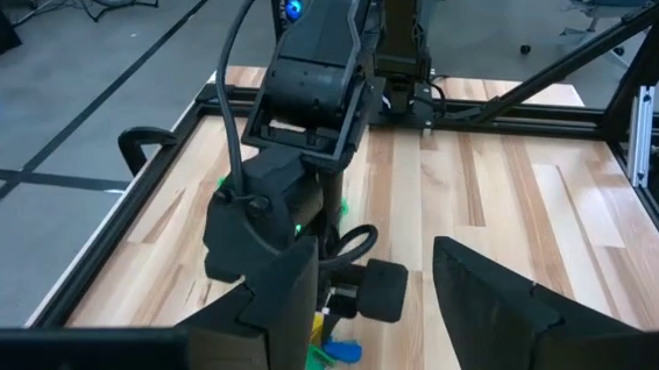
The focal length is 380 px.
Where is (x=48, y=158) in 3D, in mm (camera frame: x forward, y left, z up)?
(2010, 1470, 137)

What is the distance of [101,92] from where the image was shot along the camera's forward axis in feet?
8.10

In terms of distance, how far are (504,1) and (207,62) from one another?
8.269ft

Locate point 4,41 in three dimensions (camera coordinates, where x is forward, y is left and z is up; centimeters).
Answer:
(292.5, 246.0, 108.8)

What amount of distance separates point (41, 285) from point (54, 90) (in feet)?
5.30

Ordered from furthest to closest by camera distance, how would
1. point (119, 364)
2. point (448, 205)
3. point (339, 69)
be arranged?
1. point (448, 205)
2. point (339, 69)
3. point (119, 364)

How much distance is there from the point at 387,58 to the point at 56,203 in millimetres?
1826

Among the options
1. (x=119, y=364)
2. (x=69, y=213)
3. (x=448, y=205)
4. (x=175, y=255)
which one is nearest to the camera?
(x=119, y=364)

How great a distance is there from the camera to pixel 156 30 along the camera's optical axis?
3.14 metres

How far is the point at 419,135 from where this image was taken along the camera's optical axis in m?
0.66

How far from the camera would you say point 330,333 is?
37.4cm

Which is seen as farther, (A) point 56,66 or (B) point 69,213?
(A) point 56,66

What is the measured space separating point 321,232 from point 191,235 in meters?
0.28

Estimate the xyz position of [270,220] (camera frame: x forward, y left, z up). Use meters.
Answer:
(0.227, 0.035, -0.021)

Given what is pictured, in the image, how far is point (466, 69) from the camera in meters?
2.39

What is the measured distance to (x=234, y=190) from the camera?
22.9 cm

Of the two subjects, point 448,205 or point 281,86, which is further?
point 448,205

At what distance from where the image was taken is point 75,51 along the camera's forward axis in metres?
2.91

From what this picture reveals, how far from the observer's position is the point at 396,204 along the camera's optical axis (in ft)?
1.78

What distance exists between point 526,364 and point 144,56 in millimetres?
3240

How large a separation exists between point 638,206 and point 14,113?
118.29 inches

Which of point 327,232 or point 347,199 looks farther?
point 347,199

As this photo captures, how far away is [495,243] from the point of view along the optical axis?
48.7 centimetres
